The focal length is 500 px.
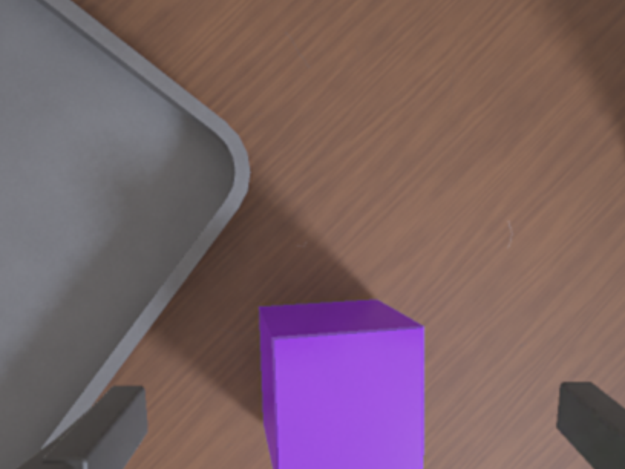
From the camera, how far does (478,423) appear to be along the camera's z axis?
0.242m

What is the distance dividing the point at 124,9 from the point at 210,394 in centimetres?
16.1

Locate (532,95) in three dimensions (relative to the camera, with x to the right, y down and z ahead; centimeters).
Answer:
(10.4, -6.5, 23.7)

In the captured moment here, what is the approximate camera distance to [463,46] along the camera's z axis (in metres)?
0.230

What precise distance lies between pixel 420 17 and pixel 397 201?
0.081m

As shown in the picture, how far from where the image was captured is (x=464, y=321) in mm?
237

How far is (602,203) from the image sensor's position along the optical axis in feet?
0.813

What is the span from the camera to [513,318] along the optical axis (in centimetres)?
24.2

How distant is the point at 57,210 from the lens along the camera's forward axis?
19.9 cm

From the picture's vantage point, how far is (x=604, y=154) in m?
0.246

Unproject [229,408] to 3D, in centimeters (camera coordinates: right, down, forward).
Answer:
(-3.7, 7.7, 21.8)

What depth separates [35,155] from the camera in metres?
0.197
